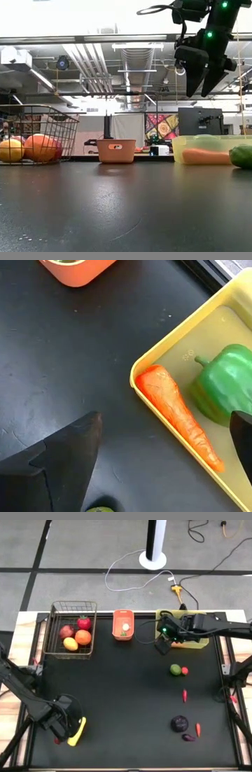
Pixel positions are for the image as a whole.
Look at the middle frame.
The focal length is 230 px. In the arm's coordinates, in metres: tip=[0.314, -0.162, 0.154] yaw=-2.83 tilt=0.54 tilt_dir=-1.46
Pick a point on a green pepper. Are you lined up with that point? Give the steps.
Green pepper: pixel (233, 389)
Spot straight below the gripper: (142, 423)
Offset right in the picture ≈ 0.080 m
Offset up in the picture ≈ 0.031 m
Picture right, in the arm's axes = (cos(yaw), sin(yaw)) = (cos(-2.83), sin(-2.83)) = (-0.952, -0.307)
Picture up, in the arm's axes = (-sin(yaw), cos(yaw)) = (0.307, -0.952)
Move = offset right * picture right + offset up * picture up = 0.080 * (-0.952, -0.307) + 0.031 * (0.307, -0.952) = (-0.067, -0.054) m
New position = tip + move = (0.314, -0.162) + (-0.067, -0.054) = (0.247, -0.216) m
Length of the move = sqrt((-0.067)^2 + (-0.054)^2) = 0.086 m
Lined up (within 0.02 m)? 0.086 >= 0.02, so no
